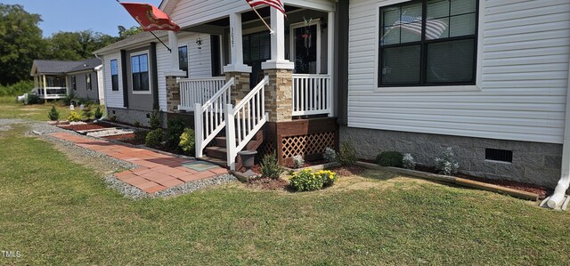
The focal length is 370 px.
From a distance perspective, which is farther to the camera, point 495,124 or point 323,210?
point 495,124

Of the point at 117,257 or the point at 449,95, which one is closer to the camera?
the point at 117,257

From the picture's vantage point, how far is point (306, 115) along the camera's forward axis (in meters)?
7.49

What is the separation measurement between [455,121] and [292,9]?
4.53 m

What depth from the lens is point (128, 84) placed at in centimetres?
1662

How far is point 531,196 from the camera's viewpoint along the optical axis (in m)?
4.91

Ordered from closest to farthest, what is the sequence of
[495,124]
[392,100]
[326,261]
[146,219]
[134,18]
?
[326,261] < [146,219] < [495,124] < [392,100] < [134,18]

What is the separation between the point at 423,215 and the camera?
4.38 metres

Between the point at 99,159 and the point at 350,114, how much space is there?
220 inches

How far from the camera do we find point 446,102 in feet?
20.4

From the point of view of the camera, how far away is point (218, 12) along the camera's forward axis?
26.5ft

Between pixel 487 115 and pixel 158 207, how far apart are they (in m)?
5.11

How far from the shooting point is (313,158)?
7.52 metres

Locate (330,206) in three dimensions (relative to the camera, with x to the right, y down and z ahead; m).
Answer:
(0.60, 0.96, 4.77)

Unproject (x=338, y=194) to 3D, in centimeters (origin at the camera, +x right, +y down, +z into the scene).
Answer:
(78, 89, 531)

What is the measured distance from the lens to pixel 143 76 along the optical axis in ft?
50.8

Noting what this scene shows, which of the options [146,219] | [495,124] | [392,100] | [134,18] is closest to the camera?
[146,219]

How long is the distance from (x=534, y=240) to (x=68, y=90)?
137ft

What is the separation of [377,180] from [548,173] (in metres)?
2.42

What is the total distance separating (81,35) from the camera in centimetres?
6294

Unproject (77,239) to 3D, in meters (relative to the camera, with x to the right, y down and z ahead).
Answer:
(-2.15, 1.11, 3.80)

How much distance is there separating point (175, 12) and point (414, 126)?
670 cm

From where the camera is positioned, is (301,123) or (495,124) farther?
(301,123)
